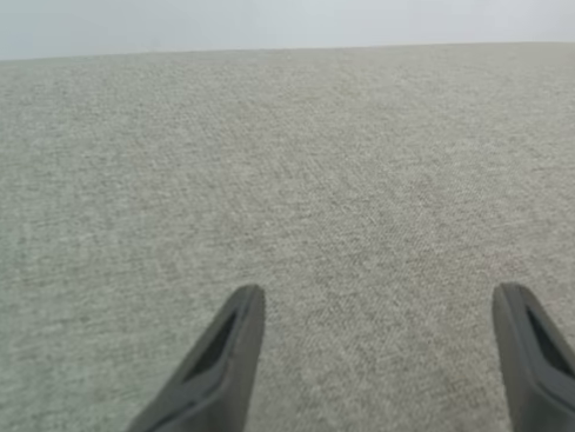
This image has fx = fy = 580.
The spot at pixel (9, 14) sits 42.8 cm from the camera.
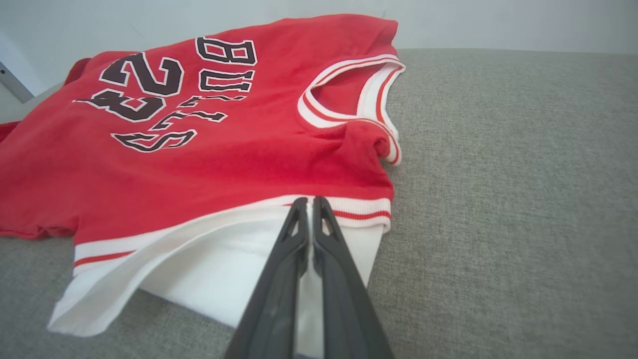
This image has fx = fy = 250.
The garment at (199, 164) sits 15.8 cm from the camera.
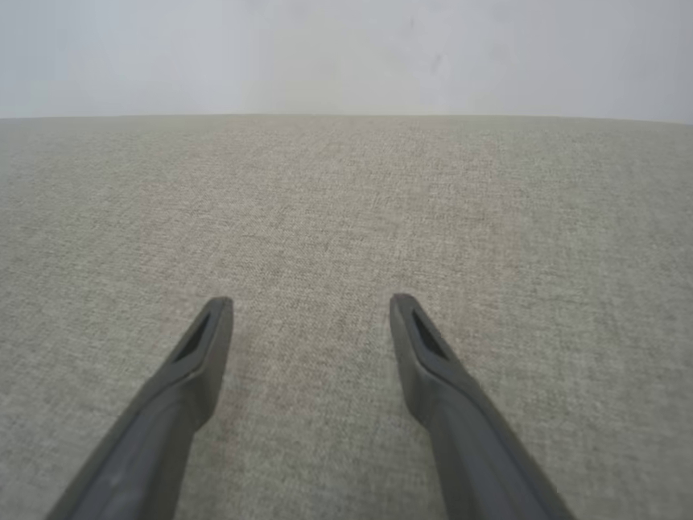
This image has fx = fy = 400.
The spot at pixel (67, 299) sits 13.7 cm from the camera.
